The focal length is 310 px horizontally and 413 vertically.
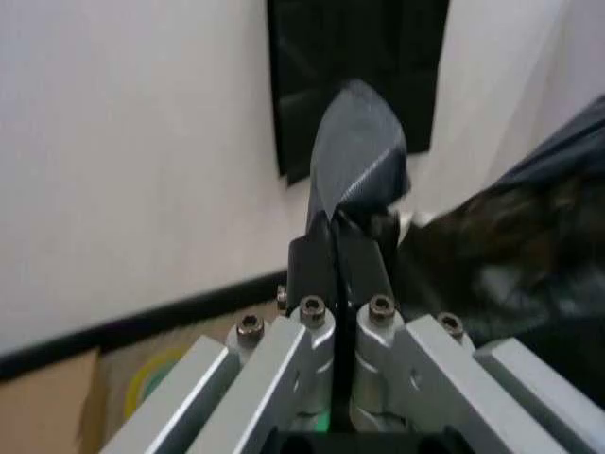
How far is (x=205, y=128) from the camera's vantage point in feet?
1.578

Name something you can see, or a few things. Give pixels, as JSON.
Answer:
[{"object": "bag", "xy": [358, 161]}]

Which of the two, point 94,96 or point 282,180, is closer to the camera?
point 94,96

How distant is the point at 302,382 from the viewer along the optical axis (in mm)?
80

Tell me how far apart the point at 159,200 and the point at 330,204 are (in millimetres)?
436

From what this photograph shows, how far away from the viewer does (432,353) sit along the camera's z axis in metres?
0.070

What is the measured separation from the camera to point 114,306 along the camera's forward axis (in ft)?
1.748

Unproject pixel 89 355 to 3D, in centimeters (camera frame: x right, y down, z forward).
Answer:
(-33.0, 14.7, 48.2)

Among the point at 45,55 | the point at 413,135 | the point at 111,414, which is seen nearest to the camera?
the point at 45,55

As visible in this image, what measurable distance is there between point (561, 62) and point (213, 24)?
2.363 ft

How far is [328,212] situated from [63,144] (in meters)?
0.456

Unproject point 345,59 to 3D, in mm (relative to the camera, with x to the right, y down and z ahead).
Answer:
(74, -204, 486)

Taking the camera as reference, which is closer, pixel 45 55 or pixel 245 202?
pixel 45 55

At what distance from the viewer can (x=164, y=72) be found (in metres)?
0.435

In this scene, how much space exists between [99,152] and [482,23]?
0.681 meters

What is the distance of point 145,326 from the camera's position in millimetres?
560

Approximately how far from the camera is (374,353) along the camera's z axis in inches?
3.41

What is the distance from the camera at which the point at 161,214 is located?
0.504 metres
